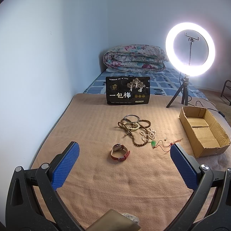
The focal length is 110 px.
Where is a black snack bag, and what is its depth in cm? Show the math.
Position in the image: (128, 90)
Edge pixels: (105, 90), (150, 90)
Size in pixels = 150 - 105 = 45 px
Real size ≈ 23.7 cm
Distance from the camera = focal length * real size / size in pixels = 110 * 23.7 / 45 = 57.9 cm
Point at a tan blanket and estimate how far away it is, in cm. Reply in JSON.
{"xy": [123, 186], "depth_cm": 25.8}
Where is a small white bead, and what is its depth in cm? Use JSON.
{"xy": [165, 139], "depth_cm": 39.3}
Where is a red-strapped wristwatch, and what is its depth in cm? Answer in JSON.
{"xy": [120, 152], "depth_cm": 35.6}
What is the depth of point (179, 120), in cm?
48.6
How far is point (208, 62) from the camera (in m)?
0.365
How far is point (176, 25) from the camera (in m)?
0.320
